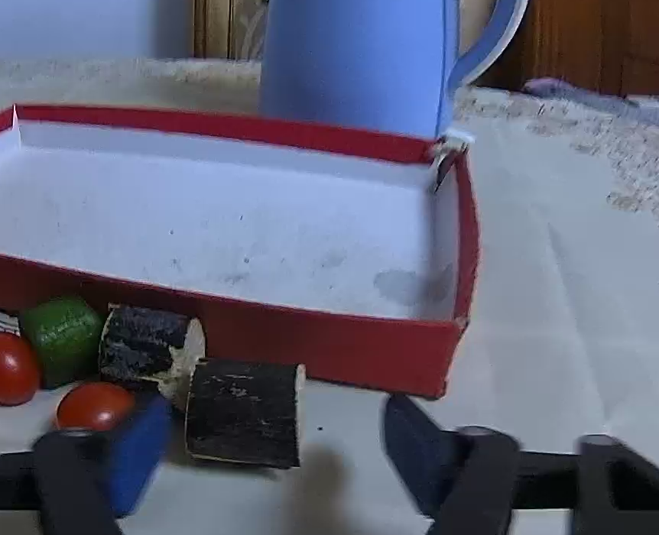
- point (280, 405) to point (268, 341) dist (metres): 0.043
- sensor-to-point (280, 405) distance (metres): 0.161
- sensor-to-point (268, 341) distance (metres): 0.202
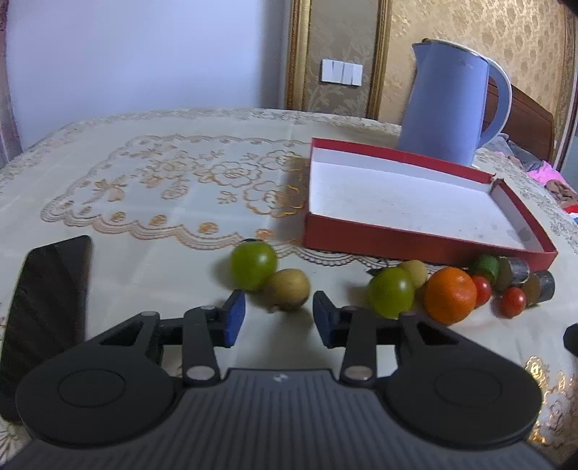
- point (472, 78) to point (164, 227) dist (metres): 0.486
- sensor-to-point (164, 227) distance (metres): 0.236
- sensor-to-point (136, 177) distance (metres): 0.313
